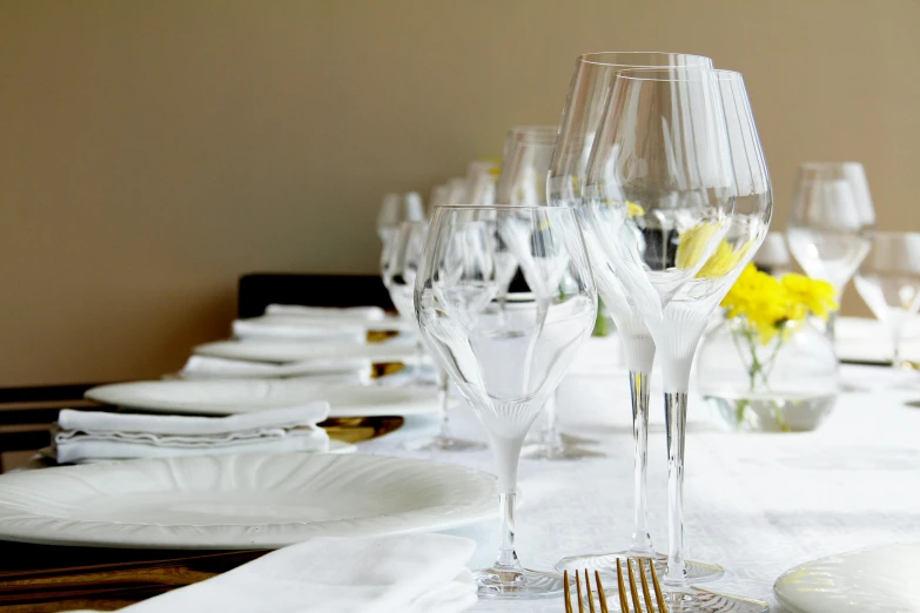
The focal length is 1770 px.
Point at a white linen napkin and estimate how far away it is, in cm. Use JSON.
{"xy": [336, 580], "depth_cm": 78.0}
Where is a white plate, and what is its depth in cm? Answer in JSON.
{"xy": [262, 397], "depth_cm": 135.4}
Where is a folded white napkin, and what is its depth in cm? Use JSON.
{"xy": [186, 435], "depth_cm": 111.1}
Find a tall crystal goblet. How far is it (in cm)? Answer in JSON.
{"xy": [612, 291], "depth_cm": 93.5}
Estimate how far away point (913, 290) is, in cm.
169.8
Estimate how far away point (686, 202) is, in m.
0.877
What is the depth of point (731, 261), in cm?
89.3
